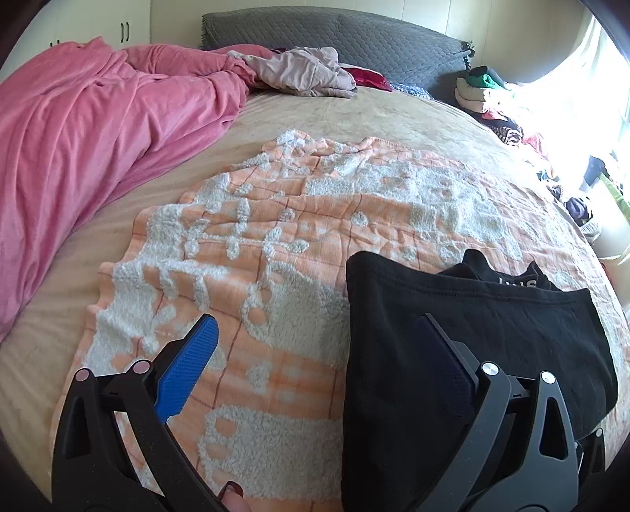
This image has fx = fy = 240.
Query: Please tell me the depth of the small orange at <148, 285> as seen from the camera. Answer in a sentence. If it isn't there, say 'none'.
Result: none
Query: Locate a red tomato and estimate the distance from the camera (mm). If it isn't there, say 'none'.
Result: none
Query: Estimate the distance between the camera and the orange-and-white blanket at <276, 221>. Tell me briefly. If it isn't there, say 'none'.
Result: Depth: 253 millimetres.
